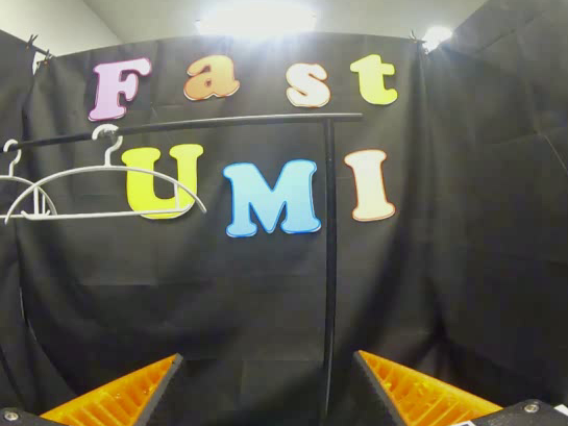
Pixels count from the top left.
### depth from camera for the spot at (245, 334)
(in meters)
approx. 1.062 m

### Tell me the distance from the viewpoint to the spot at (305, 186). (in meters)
approx. 1.182 m

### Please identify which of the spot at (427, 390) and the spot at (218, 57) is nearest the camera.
the spot at (427, 390)

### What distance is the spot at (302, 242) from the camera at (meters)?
approx. 1.147 m

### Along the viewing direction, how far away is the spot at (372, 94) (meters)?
approx. 1.249 m

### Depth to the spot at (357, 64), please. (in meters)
approx. 1.279 m

